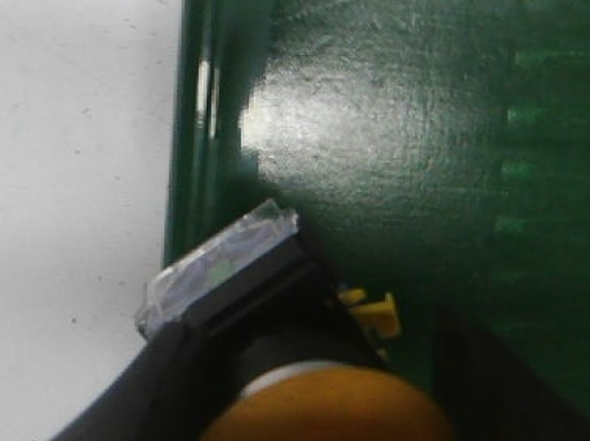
Compare the depth of pixel x=434, y=426 and pixel x=371, y=297. Which is farther? Answer: Pixel x=371, y=297.
What's the distance from my viewpoint to pixel x=371, y=371, in cm? Answer: 10.5 centimetres.
Please compare pixel x=561, y=97 and pixel x=268, y=268 and say which is nearer to the camera. Answer: Pixel x=268, y=268.
Which is farther away in this picture, pixel x=454, y=86 or pixel x=43, y=160? Answer: Pixel x=43, y=160.
I want to know how far pixel x=371, y=297 is from pixel x=371, y=371. Report lengths in cm. Answer: 10.0 centimetres.
